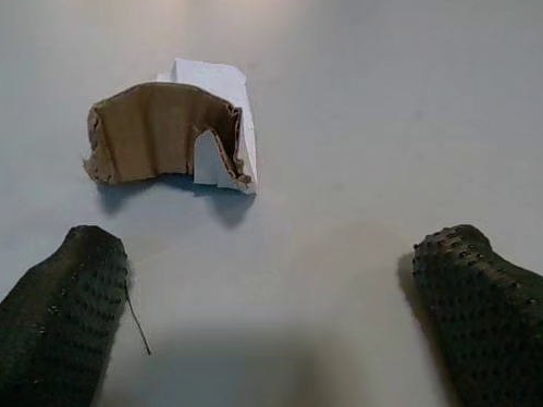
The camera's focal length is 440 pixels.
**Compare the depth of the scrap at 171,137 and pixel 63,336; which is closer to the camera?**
pixel 63,336

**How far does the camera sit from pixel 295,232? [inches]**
around 4.5 inches

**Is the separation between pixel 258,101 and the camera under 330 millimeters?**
yes

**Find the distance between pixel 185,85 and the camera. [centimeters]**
around 10.3 centimeters

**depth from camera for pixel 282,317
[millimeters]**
around 98 millimeters

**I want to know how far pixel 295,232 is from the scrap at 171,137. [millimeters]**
around 39 millimeters

